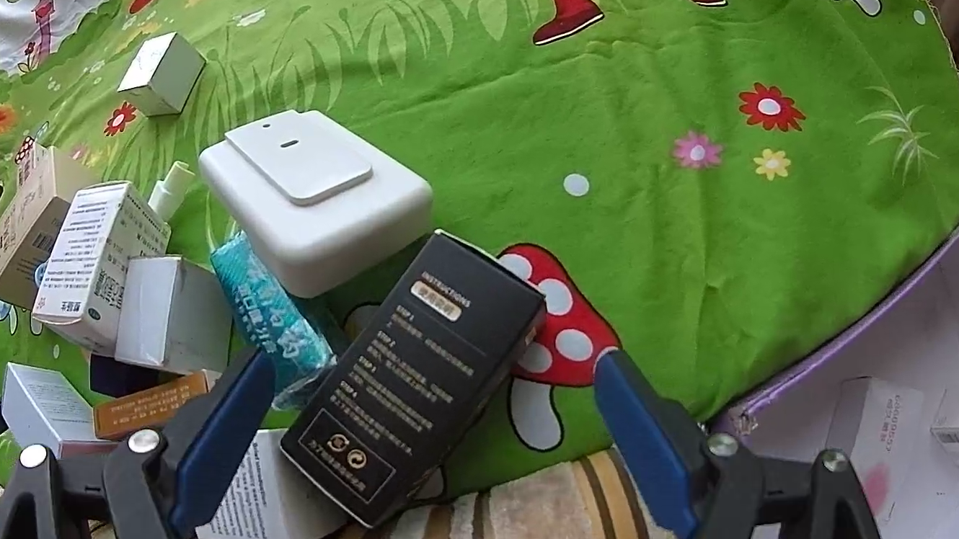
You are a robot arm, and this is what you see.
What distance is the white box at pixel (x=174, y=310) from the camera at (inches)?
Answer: 5.6 inches, roughly.
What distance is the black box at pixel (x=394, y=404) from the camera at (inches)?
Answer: 4.5 inches, roughly.
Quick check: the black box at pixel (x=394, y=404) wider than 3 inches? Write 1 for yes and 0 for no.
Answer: 0
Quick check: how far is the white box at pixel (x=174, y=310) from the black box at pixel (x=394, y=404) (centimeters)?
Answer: ~9.3 centimeters
